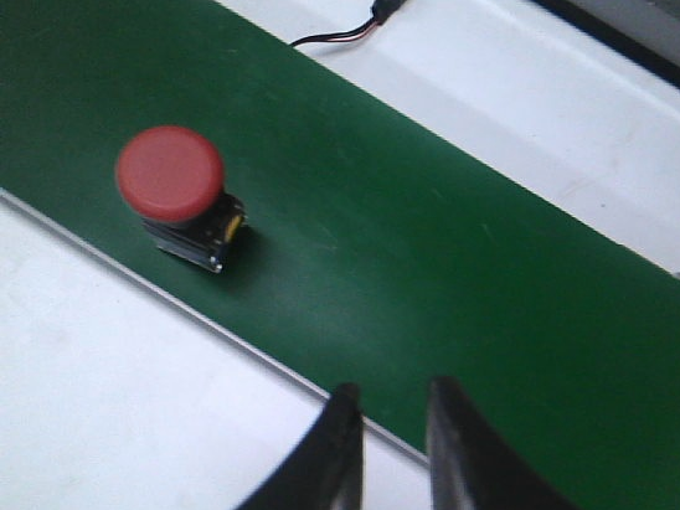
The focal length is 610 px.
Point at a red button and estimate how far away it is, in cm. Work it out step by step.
Location: (169, 168)
Edges: (170, 125), (170, 221)
Apparent size = 221 - 125 = 96 px
Physical size ≈ 3.6 cm
Depth = focal length · physical size / apparent size = 610 · 3.6 / 96 = 22.9 cm
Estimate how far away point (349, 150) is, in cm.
31.9
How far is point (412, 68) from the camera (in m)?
0.42
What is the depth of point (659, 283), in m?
0.32
